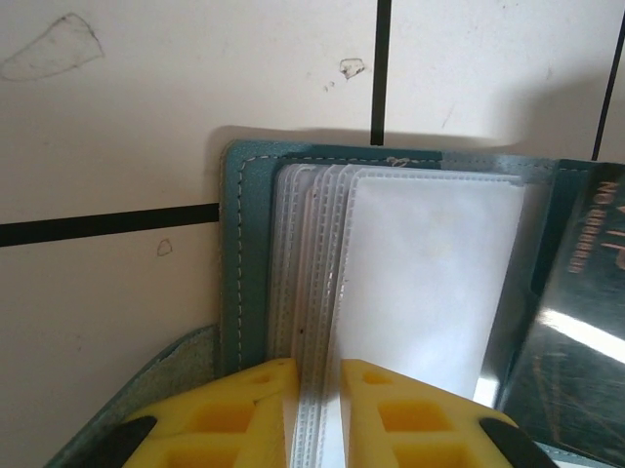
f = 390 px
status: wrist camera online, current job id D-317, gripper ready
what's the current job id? D-317
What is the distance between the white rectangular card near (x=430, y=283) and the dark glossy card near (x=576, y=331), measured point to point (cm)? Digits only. 4.7
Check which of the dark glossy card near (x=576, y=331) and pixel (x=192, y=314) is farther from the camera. dark glossy card near (x=576, y=331)
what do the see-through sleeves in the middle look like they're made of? they look like they're made of clear, flexible plastic.
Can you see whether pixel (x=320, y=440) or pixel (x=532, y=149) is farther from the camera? pixel (x=532, y=149)
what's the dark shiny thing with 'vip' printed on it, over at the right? a vip card
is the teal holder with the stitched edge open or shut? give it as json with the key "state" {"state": "open"}
